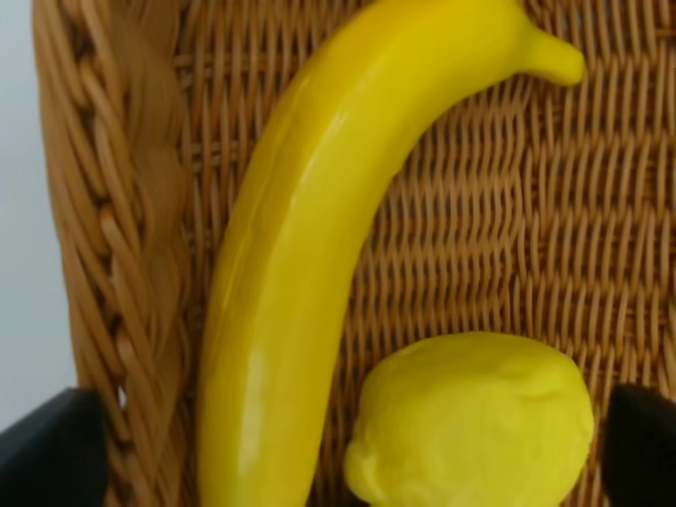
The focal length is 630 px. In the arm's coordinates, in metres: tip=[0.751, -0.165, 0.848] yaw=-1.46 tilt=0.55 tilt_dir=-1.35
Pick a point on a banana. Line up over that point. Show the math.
Banana: pixel (316, 243)
Where the gripper would land: (259, 331)
Error right in the image ≈ 0.017 m
Error up in the image ≈ 0.019 m
Image right, in the arm's axes = (cos(yaw), sin(yaw)) = (cos(-1.46), sin(-1.46)) = (0.111, -0.994)
Image up, in the arm's axes = (-sin(yaw), cos(yaw)) = (0.994, 0.111)
Move = error right × image right + error up × image up = 0.017 × (0.111, -0.994) + 0.019 × (0.994, 0.111) = (0.021, -0.015) m
Goal = tip + move = (0.751, -0.165) + (0.021, -0.015) = (0.772, -0.180) m
Length of the move = √(0.021² + (-0.015)²) = 0.026 m
Lined up before the move (within 0.02 m)? 0.026 ≥ 0.02, so no
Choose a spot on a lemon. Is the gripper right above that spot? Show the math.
Lemon: pixel (470, 423)
Where the gripper would land: (259, 331)
Error right in the image ≈ 0.052 m
Error up in the image ≈ -0.033 m
Image right, in the arm's axes = (cos(yaw), sin(yaw)) = (cos(-1.46), sin(-1.46)) = (0.111, -0.994)
Image up, in the arm's axes = (-sin(yaw), cos(yaw)) = (0.994, 0.111)
Move = error right × image right + error up × image up = 0.052 × (0.111, -0.994) + (-0.033) × (0.994, 0.111) = (-0.027, -0.055) m
Goal = tip + move = (0.751, -0.165) + (-0.027, -0.055) = (0.724, -0.220) m
Length of the move = √((-0.027)² + (-0.055)²) = 0.061 m
Lined up (within 0.02 m)? 0.061 ≥ 0.02, so no
